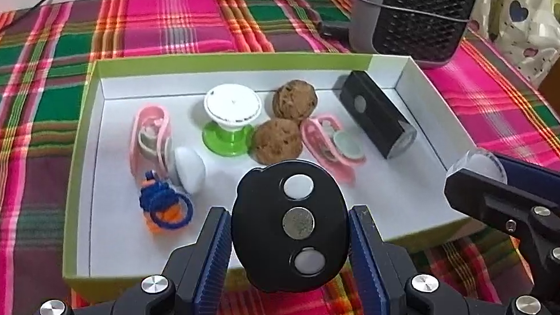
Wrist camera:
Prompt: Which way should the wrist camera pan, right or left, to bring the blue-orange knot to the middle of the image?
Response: left

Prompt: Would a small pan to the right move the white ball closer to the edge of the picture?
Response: yes

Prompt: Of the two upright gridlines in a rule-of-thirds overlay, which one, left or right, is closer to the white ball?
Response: left

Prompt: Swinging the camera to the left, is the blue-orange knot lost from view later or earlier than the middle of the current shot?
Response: later

